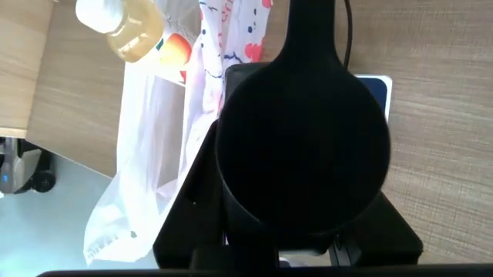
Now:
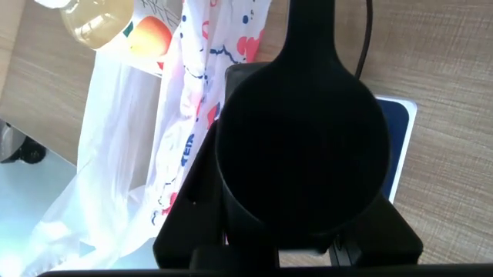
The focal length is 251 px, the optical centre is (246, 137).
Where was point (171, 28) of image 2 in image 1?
[190, 42]
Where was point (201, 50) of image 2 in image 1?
[218, 55]
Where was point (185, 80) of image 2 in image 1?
[206, 81]
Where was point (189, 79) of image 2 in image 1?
[209, 80]
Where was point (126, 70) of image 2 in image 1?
[152, 80]
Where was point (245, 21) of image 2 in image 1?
[250, 31]
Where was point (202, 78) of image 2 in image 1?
[221, 77]
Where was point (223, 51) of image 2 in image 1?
[234, 56]
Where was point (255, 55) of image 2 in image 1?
[259, 59]
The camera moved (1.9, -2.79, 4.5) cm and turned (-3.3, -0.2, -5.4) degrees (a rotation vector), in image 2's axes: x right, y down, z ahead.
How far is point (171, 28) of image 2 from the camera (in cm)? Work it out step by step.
In image 1: (190, 42)
Lens distortion: small
Without the rotation = (190, 42) rotated by (3.3, 0.2, 5.4) degrees = (200, 20)
Disparity in x = 200 − 171 = 29 px
Pixels from centre = 200 − 246 = -46 px
Depth = (focal length × move right − pixels from centre × move ahead) / disparity = (251 × 1.9 − (-46) × 4.5) / 29 = (476.9 − (-207)) / 29 = 683.9 / 29 = 23.6 cm
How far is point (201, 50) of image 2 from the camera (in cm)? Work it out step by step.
In image 1: (218, 55)
Lens distortion: small
Without the rotation = (218, 55) rotated by (3.3, 0.2, 5.4) degrees = (227, 36)
Disparity in x = 227 − 201 = 26 px
Pixels from centre = 227 − 246 = -19 px
Depth = (focal length × move right − pixels from centre × move ahead) / disparity = (251 × 1.9 − (-19) × 4.5) / 26 = (476.9 − (-85.5)) / 26 = 562.4 / 26 = 21.6 cm
